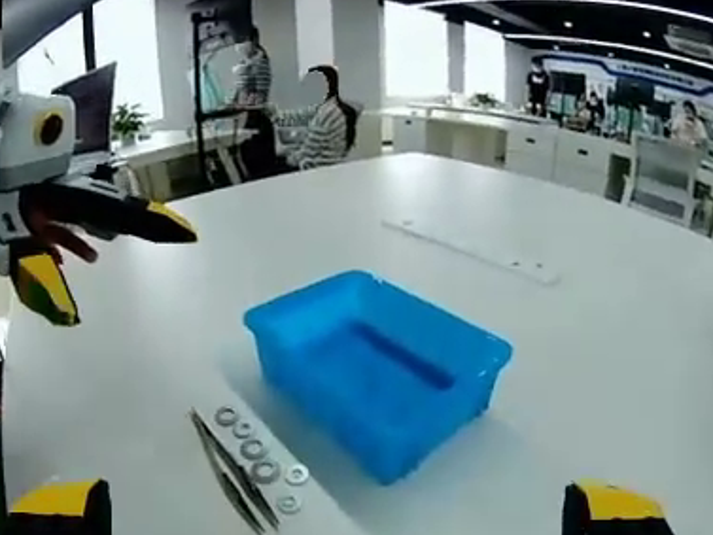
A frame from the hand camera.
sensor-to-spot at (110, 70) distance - 74 centimetres
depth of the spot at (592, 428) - 24 centimetres
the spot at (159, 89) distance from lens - 360 centimetres
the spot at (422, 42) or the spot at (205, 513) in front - The spot at (205, 513)
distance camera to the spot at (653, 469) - 20 centimetres
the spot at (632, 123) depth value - 394 centimetres
